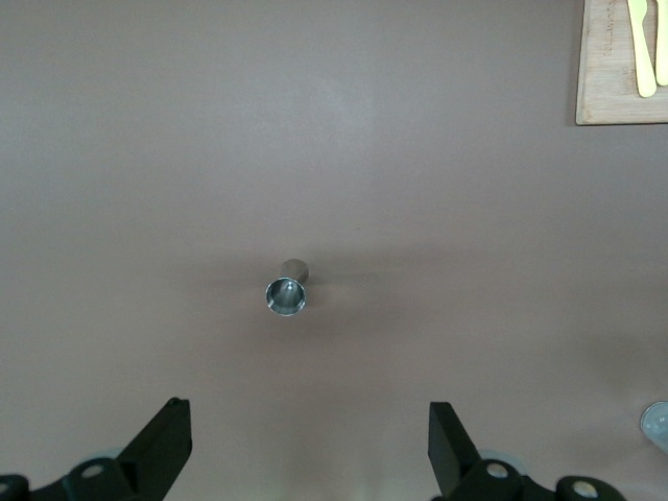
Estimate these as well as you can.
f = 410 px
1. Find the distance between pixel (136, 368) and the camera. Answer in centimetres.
62.2 centimetres
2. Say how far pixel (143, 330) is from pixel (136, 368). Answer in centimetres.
6.6 centimetres
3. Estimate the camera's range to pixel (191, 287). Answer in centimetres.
59.6 centimetres
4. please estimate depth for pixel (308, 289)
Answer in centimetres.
60.1 centimetres
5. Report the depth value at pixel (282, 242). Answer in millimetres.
585 millimetres
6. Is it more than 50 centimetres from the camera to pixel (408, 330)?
yes
